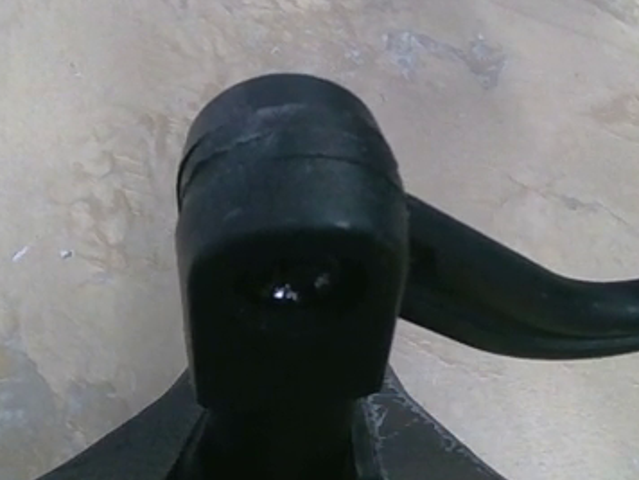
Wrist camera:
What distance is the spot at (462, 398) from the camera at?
Estimated at 0.232 m.
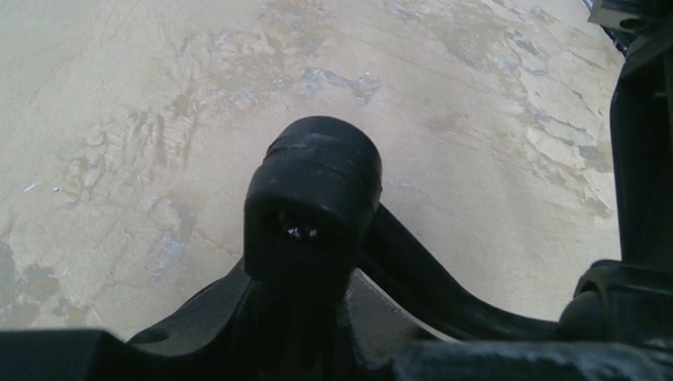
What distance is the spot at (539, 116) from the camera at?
Estimated at 0.320 m.
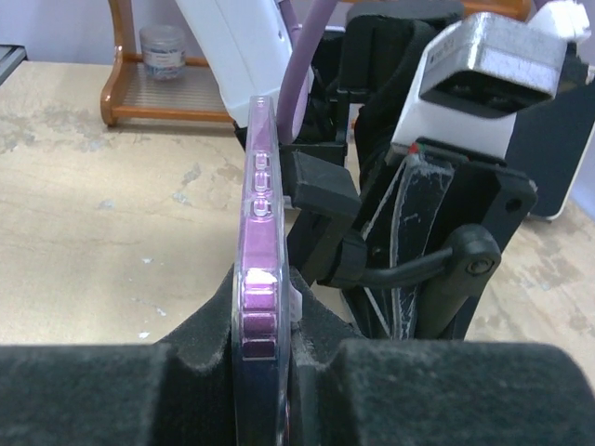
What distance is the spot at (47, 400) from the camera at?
Estimated at 0.030 m.
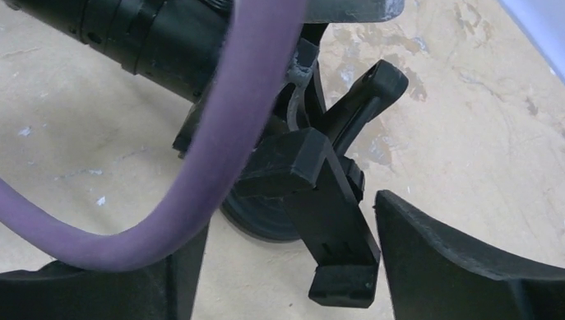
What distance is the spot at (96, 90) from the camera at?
Estimated at 0.277 m.
